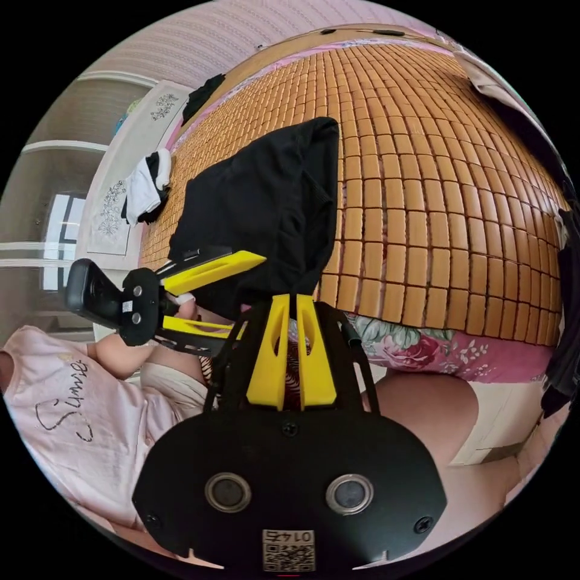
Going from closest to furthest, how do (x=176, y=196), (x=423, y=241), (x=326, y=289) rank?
(x=423, y=241), (x=326, y=289), (x=176, y=196)

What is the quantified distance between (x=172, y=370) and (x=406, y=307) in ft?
1.483

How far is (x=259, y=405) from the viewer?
0.056 m

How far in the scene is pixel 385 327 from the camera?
161 millimetres

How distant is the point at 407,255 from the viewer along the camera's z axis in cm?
14.4

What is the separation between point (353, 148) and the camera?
0.539 ft

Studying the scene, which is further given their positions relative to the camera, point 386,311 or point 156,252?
point 156,252

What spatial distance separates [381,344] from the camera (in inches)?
6.54

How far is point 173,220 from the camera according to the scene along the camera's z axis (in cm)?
47.4

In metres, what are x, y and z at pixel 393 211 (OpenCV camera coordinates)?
(0.112, -0.089, 0.148)

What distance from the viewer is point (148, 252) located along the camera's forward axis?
70.5 centimetres

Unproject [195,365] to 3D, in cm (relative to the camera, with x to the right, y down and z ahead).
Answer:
(-23.1, 17.5, 36.8)

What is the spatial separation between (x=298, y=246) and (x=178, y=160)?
0.895 metres

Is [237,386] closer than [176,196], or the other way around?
[237,386]

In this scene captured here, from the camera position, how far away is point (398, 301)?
150mm

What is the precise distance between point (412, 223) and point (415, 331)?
11.0cm

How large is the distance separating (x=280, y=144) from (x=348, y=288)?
0.694 ft

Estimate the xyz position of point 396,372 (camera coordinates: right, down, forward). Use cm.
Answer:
(14.1, 10.1, 18.3)

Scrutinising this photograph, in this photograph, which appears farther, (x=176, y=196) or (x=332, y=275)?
(x=176, y=196)

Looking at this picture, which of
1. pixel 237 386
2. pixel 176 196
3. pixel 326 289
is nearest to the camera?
pixel 237 386

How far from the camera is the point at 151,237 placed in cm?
67.2

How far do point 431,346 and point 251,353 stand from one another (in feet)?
0.575

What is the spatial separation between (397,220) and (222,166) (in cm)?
33.8
